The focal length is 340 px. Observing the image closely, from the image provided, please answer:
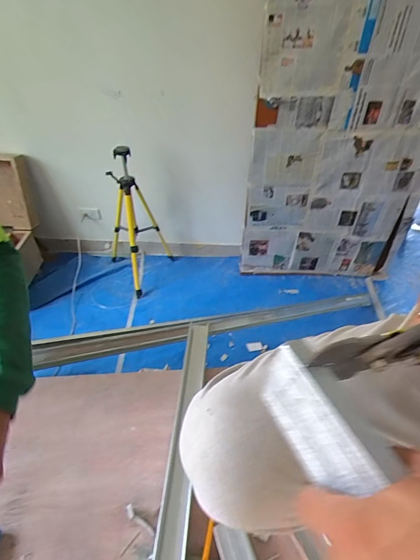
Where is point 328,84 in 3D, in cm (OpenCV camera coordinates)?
(47.7, -78.5, 135.0)

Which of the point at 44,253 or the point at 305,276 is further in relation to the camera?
the point at 44,253

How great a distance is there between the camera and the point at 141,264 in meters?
2.15

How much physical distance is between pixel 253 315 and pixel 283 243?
0.72 m

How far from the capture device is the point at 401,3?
3.855 ft

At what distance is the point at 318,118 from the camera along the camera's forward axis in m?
1.45

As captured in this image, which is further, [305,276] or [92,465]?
[305,276]

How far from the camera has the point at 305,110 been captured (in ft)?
4.64

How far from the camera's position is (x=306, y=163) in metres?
1.60

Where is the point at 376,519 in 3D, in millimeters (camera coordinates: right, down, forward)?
(72, 104, 145)

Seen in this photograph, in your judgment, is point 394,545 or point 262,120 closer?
point 394,545

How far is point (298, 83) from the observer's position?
1342mm

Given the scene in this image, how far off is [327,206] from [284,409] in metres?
1.73

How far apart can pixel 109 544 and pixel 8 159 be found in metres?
1.86

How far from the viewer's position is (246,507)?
0.25m

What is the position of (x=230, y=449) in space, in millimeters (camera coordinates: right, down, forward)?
(15, 131, 258)

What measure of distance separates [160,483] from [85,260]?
1.81 m

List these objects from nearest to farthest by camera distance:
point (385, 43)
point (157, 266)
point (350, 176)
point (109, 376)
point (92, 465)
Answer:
point (92, 465) → point (109, 376) → point (385, 43) → point (350, 176) → point (157, 266)

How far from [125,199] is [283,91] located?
897 mm

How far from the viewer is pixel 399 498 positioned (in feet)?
0.49

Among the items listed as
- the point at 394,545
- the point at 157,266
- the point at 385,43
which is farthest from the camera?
the point at 157,266

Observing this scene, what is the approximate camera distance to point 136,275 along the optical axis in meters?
2.06

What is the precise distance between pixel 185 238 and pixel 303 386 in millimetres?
1959
